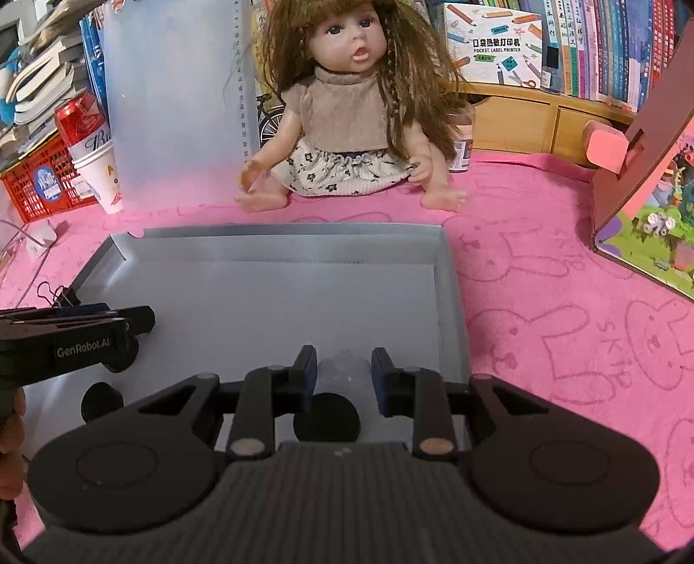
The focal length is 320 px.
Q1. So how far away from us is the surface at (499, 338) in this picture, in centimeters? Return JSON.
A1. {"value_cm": 18.1}

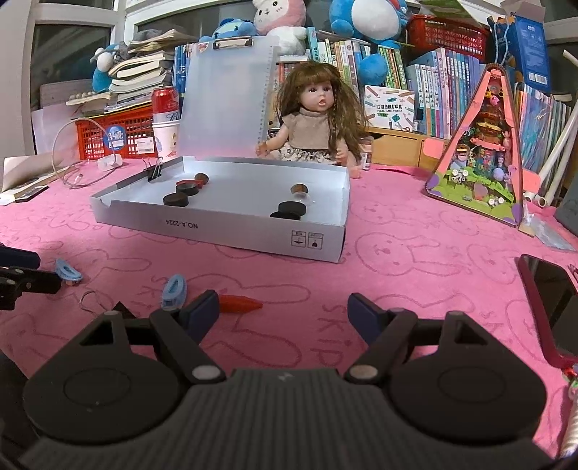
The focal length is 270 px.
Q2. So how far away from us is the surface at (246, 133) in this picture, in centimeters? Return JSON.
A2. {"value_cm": 55.0}

